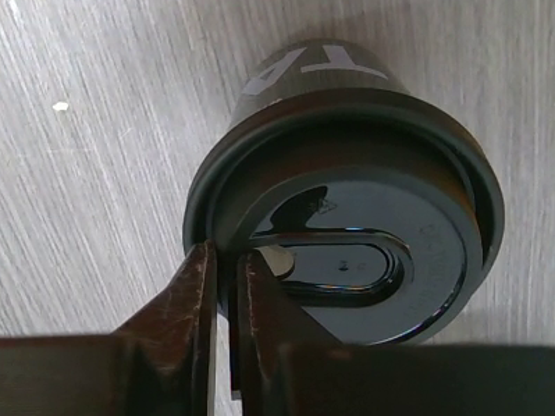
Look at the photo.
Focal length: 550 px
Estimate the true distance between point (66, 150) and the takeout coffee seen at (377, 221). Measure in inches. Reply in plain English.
Roughly 6.3 inches.
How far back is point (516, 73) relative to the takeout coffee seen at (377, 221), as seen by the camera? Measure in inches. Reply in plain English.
The gap is 4.5 inches.
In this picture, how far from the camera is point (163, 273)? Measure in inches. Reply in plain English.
Its depth is about 10.9 inches.
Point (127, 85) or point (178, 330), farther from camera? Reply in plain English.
Point (127, 85) sits farther back.
